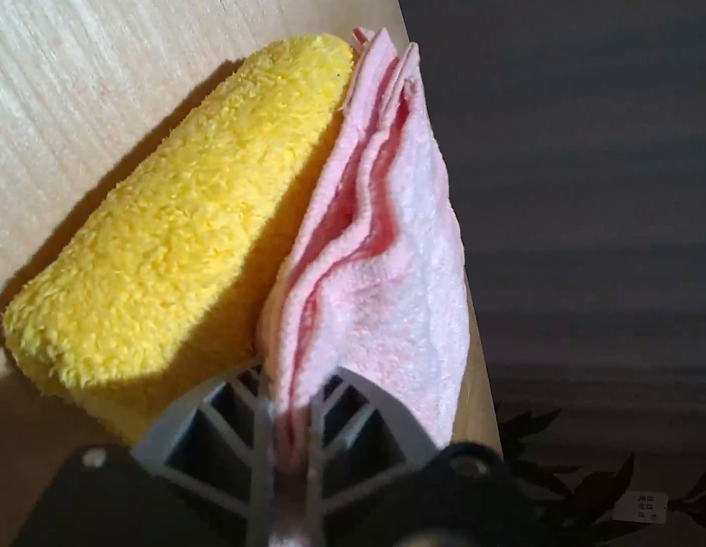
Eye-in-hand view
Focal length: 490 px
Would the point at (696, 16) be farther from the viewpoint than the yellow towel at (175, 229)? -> yes
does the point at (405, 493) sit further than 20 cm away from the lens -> no
